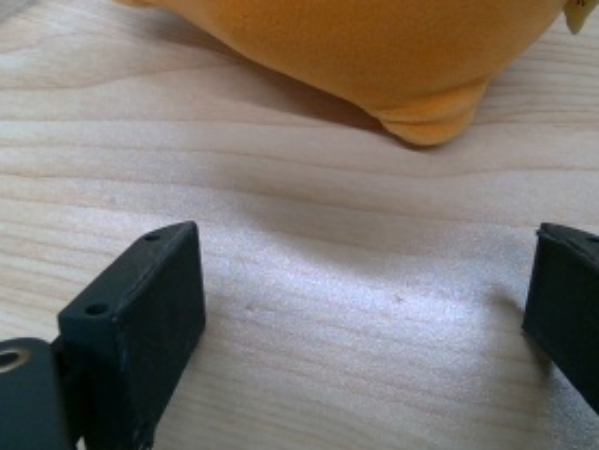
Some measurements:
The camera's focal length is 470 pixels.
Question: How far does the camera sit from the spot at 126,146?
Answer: approximately 0.130 meters

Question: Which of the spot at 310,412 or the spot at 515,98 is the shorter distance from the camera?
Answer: the spot at 310,412

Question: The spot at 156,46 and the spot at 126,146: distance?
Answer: approximately 0.039 meters

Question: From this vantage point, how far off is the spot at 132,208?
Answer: approximately 0.120 meters

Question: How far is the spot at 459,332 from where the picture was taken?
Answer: approximately 0.101 meters

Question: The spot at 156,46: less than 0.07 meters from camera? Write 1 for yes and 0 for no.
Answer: 0

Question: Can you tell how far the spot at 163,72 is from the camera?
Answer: approximately 0.143 meters

